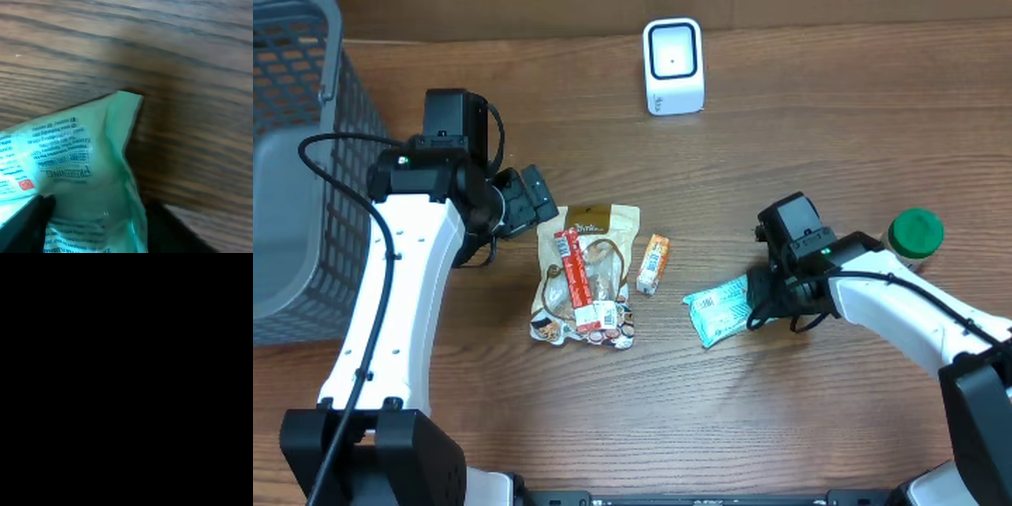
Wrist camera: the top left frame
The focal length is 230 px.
1. Side offset from my fingertips to the packet located at (15, 165)?
left 1.4 inches
2. Along the line the hand is pointing, how far ahead of the fingertips does the packet located at (15, 165) lie?
0.4 inches
